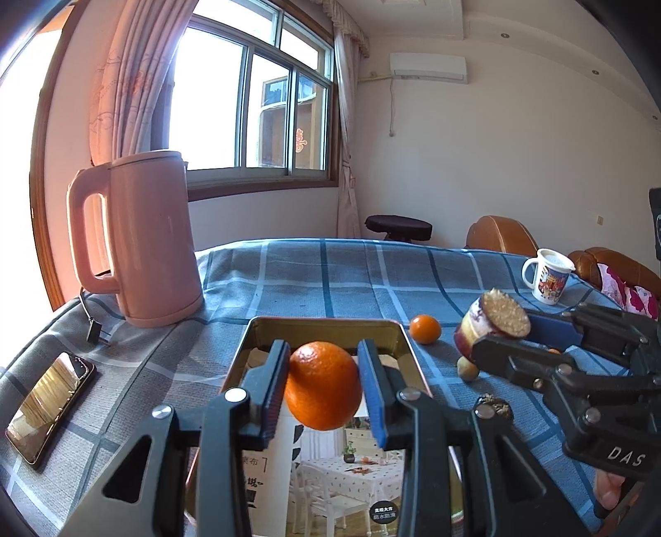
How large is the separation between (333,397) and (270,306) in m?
0.26

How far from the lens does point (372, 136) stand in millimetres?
2321

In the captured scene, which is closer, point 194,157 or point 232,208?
point 194,157

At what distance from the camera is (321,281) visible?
0.41 meters

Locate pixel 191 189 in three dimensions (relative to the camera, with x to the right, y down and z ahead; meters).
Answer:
(-0.627, -0.441, 1.026)

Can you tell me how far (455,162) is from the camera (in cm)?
204.7

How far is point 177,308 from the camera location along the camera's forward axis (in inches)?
12.10

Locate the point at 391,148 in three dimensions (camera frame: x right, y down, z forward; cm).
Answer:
(70.8, -138.6, 228.9)

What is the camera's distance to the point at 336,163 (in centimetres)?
228.8

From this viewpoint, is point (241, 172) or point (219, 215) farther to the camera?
point (241, 172)

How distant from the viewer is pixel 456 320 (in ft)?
1.11

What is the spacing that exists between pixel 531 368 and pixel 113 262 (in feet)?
1.35

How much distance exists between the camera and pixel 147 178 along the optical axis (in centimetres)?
23.5

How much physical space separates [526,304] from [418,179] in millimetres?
2264

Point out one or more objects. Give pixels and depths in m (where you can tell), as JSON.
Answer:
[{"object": "open metal tin", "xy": [323, 323], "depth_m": 0.253}, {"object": "phone", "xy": [49, 408]}, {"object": "mug", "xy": [547, 276]}, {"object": "pink kettle", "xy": [152, 239], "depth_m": 0.270}]

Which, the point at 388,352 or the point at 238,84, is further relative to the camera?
the point at 238,84

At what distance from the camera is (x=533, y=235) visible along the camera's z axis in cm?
186.8

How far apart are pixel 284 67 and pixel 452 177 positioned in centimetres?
184.0
